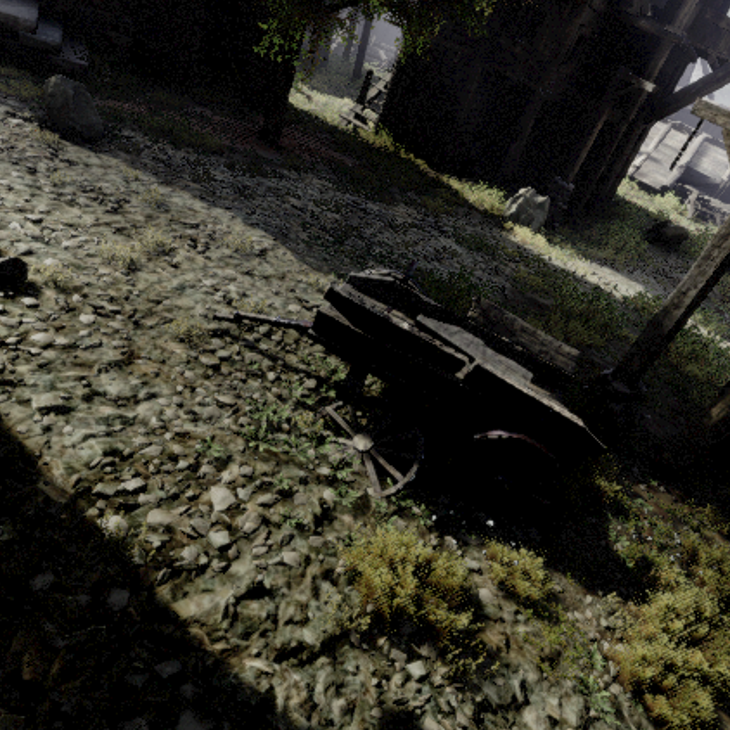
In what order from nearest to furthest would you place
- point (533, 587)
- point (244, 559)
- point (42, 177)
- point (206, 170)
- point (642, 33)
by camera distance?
point (244, 559) → point (533, 587) → point (42, 177) → point (206, 170) → point (642, 33)

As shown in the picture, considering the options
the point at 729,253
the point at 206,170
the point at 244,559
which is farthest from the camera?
the point at 206,170

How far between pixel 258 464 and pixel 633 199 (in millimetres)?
29362

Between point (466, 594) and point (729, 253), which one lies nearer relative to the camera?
point (466, 594)

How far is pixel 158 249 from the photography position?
7.57m

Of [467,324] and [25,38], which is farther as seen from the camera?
[25,38]

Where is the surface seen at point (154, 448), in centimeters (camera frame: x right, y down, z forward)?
(-171, 68, 459)

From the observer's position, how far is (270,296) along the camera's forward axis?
766 cm

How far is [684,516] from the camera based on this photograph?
6.90 meters

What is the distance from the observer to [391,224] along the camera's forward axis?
12.7 metres

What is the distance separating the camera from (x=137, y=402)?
16.4 feet

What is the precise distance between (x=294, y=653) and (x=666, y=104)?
22.9m

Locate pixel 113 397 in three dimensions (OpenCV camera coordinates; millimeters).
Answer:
(-2186, 275, 4907)

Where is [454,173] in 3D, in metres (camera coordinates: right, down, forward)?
(3.31, -7.09, 20.31)

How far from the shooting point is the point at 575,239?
1938 cm

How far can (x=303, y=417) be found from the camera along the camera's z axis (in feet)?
18.2

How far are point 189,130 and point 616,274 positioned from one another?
1275cm

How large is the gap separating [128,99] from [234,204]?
20.0 ft

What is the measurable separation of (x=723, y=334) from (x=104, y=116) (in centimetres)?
1742

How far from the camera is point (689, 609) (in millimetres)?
5210

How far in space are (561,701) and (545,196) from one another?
1713cm

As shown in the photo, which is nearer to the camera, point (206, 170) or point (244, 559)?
point (244, 559)

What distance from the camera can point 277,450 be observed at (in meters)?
5.04
